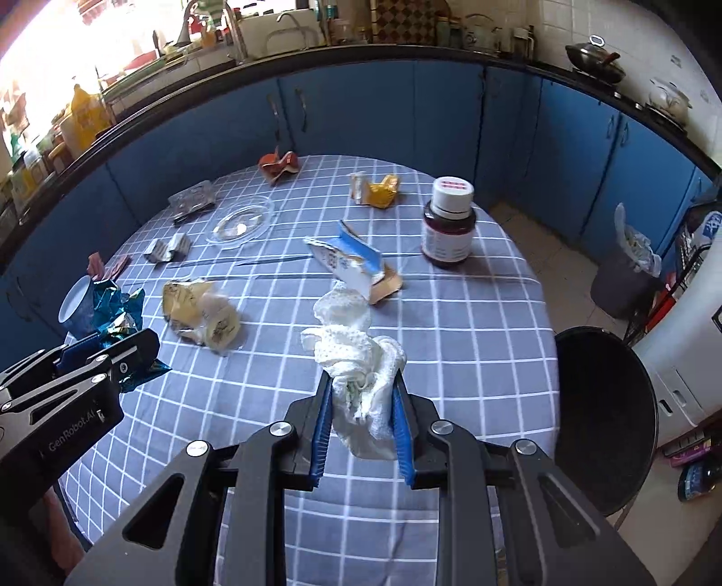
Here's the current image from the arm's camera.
The depth of pixel (559, 240) is 109.4 centimeters.
Along the camera's viewing axis, pixel (231, 354) is 19.5 centimeters out.
The scene depth at pixel (204, 122) is 37.4 centimeters.
From where the picture was taken, pixel (353, 542) is about 11.4 centimeters away.
